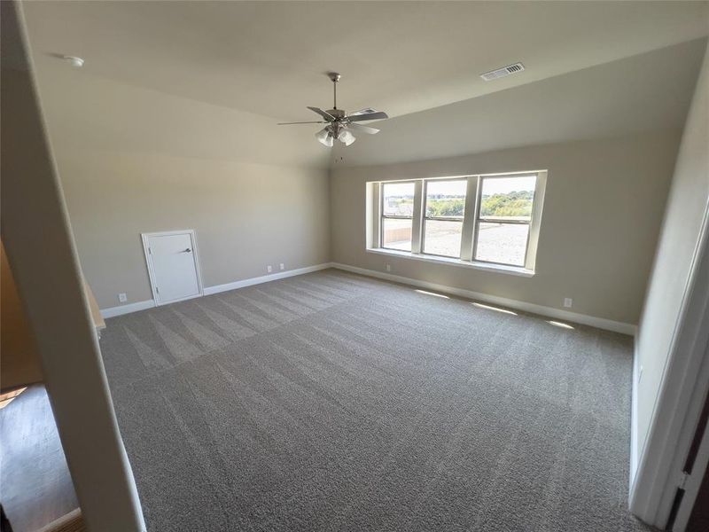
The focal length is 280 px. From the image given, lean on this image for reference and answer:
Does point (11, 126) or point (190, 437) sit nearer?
point (11, 126)

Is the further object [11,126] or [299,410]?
[299,410]

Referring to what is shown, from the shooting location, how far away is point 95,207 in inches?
154

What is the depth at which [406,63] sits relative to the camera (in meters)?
2.55

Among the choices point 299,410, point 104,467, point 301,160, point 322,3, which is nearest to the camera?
point 104,467

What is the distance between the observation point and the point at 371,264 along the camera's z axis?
6320 millimetres

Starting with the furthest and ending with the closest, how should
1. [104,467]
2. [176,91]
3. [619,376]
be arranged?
[176,91]
[619,376]
[104,467]

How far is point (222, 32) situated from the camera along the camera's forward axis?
6.88 ft

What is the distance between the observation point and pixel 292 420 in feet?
7.22

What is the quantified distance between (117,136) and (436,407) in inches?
198

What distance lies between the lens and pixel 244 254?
219 inches

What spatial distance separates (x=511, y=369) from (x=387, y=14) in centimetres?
324

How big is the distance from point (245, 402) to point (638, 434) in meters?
2.87

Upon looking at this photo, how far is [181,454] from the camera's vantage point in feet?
6.31

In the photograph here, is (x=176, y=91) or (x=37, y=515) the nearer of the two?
(x=37, y=515)

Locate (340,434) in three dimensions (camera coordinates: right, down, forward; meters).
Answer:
(-0.10, 1.25, 2.06)

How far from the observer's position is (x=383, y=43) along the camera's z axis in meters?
2.24

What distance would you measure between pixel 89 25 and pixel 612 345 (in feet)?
18.9

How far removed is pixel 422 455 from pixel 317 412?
0.86m

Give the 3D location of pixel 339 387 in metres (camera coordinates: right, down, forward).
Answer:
(-0.14, 1.12, 2.58)

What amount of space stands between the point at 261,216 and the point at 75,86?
3.07 meters

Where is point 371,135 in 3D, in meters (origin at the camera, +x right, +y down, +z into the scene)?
(0.30, -2.30, 4.88)

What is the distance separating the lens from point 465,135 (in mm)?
4117
